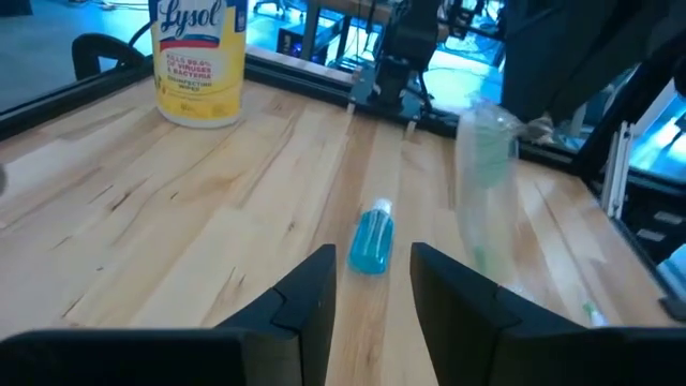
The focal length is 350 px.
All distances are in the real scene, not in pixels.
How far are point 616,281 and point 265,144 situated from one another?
0.444 m

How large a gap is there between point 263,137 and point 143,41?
25.7 cm

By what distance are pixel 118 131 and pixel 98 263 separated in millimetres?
201

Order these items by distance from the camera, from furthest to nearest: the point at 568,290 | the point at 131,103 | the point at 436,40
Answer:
the point at 436,40 > the point at 131,103 > the point at 568,290

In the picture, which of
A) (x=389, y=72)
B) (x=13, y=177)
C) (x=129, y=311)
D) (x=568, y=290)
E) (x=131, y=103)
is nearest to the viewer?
(x=129, y=311)

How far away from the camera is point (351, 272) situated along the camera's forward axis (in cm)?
31.0

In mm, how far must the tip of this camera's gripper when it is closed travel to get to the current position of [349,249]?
225

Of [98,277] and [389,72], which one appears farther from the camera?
[389,72]

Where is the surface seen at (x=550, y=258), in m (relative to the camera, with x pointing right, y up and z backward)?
(0.234, -0.072, -0.393)

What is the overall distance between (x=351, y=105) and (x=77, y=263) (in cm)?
43.8

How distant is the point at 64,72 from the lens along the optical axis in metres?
2.258

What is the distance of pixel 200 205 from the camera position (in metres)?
0.333

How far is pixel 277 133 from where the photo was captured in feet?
1.566

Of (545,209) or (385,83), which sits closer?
(545,209)

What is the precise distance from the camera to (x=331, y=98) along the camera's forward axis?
59.8 cm

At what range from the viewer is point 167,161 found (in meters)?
0.375

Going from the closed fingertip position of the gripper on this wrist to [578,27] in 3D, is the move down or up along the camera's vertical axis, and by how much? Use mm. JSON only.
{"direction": "up", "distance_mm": 65}

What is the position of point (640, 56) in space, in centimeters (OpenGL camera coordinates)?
(8.3, 3.9, -9.7)

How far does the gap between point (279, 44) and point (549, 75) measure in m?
2.528

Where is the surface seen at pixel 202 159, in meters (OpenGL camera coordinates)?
(-0.162, 0.042, -0.391)

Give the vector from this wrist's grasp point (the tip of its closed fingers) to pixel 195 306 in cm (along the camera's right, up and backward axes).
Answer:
(-11.9, -6.1, -14.2)

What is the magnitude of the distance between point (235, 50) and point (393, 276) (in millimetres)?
312

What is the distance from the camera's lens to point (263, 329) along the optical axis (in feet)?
0.188

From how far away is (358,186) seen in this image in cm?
42.2

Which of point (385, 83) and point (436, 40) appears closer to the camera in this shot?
point (436, 40)

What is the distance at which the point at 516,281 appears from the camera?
350 millimetres

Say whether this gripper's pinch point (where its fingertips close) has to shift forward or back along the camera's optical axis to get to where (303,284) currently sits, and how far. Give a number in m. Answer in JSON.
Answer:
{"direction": "back", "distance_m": 0.034}
